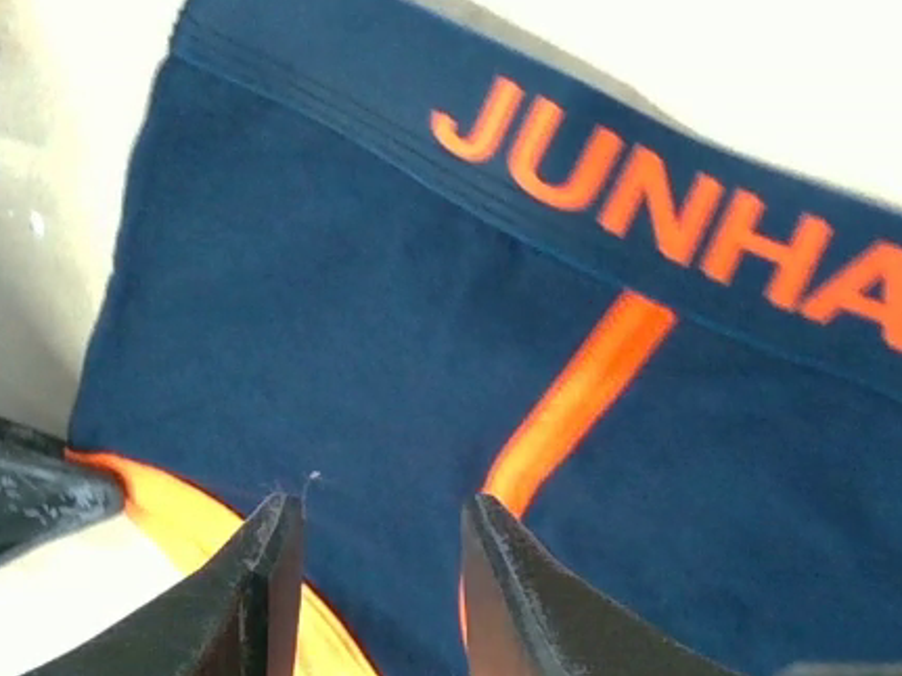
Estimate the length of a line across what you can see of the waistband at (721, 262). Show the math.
Real span ≈ 3.0 cm
Edges: (697, 322), (763, 164)
Apparent span = √((763 − 697)² + (322 − 164)²) = 171 px
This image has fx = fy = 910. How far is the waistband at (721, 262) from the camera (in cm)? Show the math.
Distance = focal length × real span / apparent span = 910 × 3.0 / 171 = 16.0 cm
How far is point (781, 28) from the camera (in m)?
0.155
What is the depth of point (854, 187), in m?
0.159
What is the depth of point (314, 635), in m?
0.266
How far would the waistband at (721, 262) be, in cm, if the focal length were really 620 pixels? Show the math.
Distance = focal length × real span / apparent span = 620 × 3.0 / 171 = 10.9 cm
